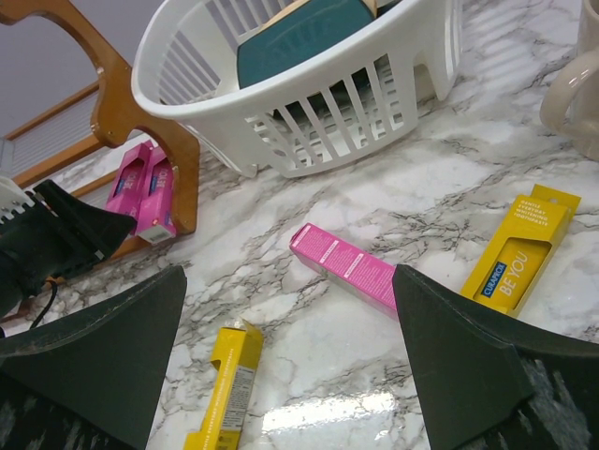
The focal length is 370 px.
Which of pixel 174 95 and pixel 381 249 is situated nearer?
pixel 381 249

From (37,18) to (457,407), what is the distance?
0.73 meters

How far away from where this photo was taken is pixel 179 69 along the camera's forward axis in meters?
0.53

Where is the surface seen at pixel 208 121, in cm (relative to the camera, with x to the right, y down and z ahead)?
(-9.2, -10.4, 36.1)

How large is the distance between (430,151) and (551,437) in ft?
1.24

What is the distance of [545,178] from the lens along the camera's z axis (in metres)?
0.34

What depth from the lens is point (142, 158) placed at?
0.54m

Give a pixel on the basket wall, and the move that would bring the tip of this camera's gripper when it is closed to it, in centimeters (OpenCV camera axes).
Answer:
(281, 122), offset (-1.6, -13.0, 23.9)

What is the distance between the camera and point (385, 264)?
322mm

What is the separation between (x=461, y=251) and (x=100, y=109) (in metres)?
0.41

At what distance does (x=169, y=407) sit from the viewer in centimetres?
38.5

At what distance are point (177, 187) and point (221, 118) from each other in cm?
17.8

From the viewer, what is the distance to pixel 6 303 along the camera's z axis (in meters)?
0.32

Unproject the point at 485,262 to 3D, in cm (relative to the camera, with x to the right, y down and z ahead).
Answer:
(14.6, 2.8, 29.1)

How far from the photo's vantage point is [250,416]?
13.55 inches

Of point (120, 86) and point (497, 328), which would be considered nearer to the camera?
point (497, 328)

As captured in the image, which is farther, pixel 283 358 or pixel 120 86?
pixel 120 86

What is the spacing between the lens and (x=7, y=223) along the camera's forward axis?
0.35 m
